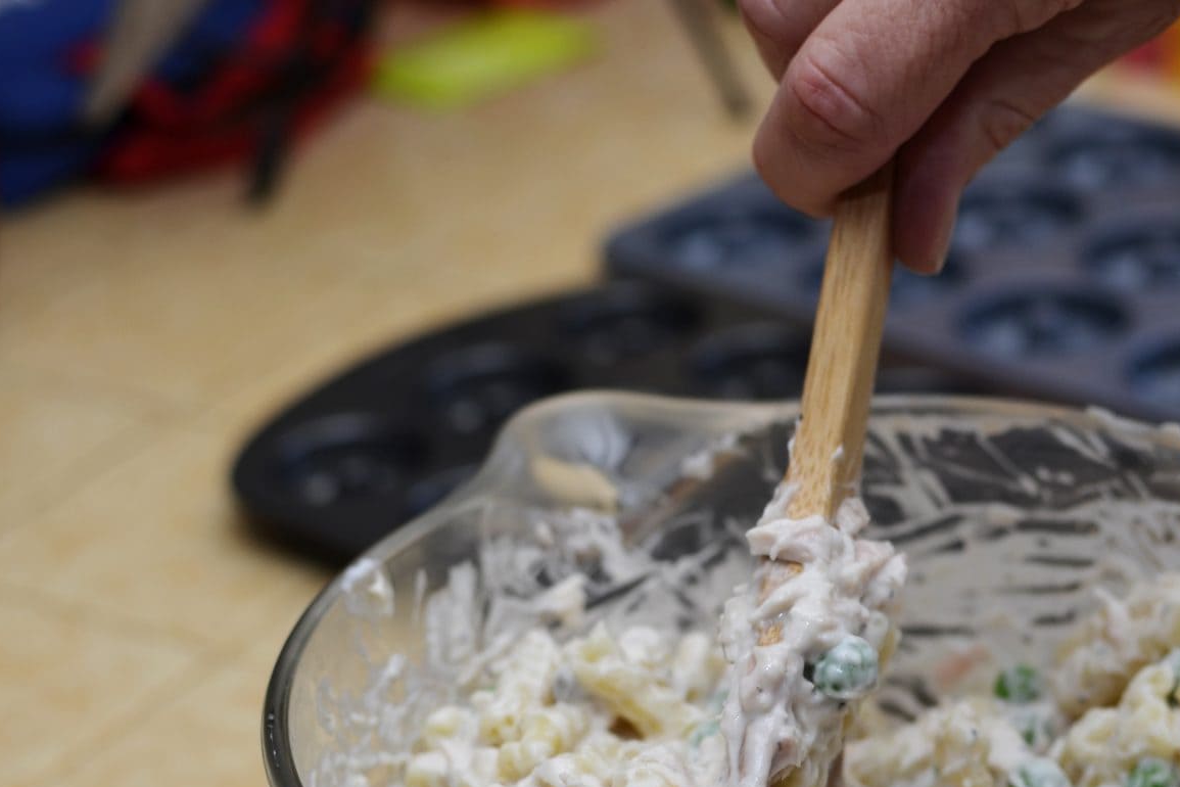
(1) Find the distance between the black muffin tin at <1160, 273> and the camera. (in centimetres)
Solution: Somewhere near 92.8 centimetres.
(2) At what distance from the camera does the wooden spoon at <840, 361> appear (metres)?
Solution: 0.548 metres.
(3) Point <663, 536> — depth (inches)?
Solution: Its depth is about 24.1 inches.
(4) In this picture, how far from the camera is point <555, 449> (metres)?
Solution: 0.602 metres or so.
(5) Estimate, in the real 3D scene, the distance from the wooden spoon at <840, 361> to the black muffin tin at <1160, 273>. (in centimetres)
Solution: Best guess: 40.3 centimetres.
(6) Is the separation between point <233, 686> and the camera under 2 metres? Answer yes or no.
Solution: Yes.
